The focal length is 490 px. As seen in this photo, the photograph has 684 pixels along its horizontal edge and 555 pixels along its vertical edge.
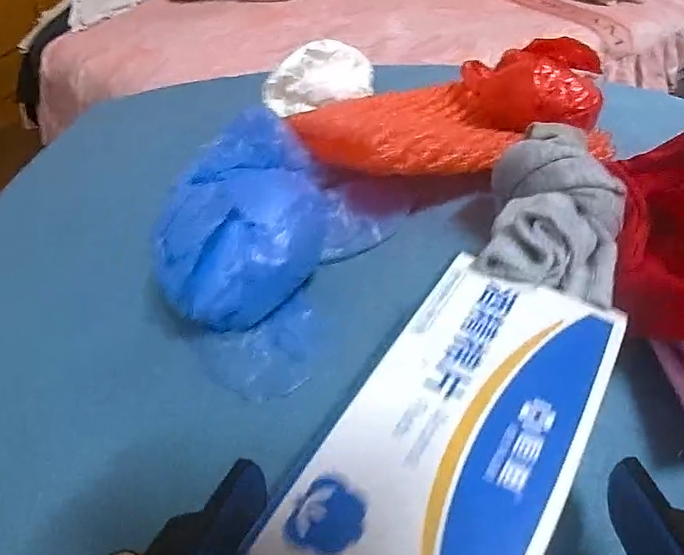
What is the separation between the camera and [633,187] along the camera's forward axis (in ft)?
0.531

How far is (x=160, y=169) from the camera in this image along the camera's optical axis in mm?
274

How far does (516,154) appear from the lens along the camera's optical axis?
0.160 metres

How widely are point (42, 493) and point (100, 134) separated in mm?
287

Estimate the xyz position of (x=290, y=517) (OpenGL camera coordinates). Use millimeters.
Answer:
(-12, -48, -92)

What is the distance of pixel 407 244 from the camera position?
0.643ft

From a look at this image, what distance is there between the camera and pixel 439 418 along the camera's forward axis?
0.105 meters

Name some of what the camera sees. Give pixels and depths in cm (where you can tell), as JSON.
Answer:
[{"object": "crumpled blue plastic bag", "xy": [235, 239], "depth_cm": 15.8}, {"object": "blue table cloth", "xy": [19, 391], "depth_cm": 16.8}, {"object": "grey cloth", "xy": [554, 215], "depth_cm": 13.6}, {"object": "orange mesh wrap", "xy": [427, 143]}, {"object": "red plastic bag", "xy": [538, 71], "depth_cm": 19.2}]

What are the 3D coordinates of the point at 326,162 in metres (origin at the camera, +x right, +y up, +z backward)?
(-0.007, 0.046, -0.195)

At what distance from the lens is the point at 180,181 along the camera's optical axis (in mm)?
189

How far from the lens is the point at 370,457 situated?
10.0 centimetres

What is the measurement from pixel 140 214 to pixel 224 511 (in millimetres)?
191

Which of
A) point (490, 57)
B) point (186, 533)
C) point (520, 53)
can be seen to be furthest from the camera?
point (490, 57)

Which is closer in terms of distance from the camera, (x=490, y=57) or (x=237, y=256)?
(x=237, y=256)

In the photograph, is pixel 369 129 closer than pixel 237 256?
No

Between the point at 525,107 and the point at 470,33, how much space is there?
1.520 feet

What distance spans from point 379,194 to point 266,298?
2.78 inches

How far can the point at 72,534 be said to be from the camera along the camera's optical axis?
0.404 feet
